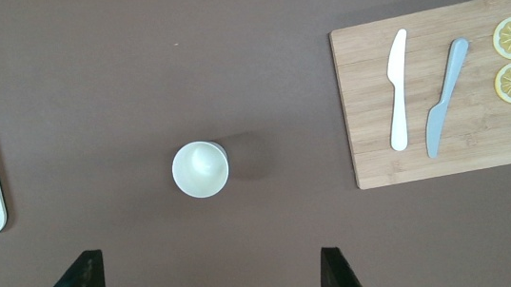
Question: In the wrist camera image, does the cutting board near x=488, y=131 need to be moved right or left to be at the cup?
Answer: Left

Question: From what you can see, is the cup too wide to fit between fingers opened to 4cm? Yes or no?
Answer: Yes

